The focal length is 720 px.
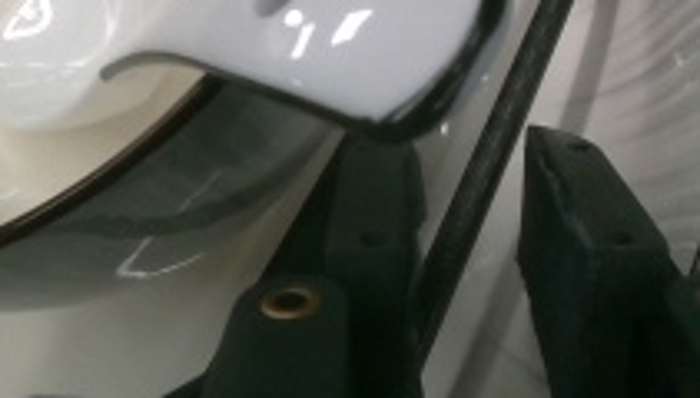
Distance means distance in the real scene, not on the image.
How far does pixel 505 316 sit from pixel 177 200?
6.4 centimetres

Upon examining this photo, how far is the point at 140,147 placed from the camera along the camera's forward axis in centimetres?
7.7

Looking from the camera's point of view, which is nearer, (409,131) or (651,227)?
(409,131)

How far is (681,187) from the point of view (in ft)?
0.343

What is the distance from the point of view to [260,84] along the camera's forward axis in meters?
0.062

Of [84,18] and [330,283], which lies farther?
[84,18]

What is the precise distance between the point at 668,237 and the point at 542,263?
2.9cm

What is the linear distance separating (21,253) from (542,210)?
6.0cm

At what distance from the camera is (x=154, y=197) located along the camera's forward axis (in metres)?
0.085

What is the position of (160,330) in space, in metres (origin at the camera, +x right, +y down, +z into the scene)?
(-0.036, 0.025, 0.144)

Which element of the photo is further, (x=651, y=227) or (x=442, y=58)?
(x=651, y=227)

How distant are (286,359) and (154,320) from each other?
0.294 feet

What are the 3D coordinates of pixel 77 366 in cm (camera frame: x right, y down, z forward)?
(-5.3, 3.2, 14.7)

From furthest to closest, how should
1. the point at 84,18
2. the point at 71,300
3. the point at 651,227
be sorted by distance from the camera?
the point at 84,18 → the point at 71,300 → the point at 651,227

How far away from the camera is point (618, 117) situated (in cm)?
12.3

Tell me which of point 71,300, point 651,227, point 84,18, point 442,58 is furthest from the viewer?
point 84,18

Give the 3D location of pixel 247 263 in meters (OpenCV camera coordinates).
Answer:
(-0.020, 0.012, 0.144)

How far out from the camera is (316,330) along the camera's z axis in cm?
6.6

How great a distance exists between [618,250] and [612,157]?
0.056 metres

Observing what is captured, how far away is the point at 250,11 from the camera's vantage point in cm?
6.6

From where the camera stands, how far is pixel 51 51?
0.471 feet

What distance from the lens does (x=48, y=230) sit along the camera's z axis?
0.080 metres
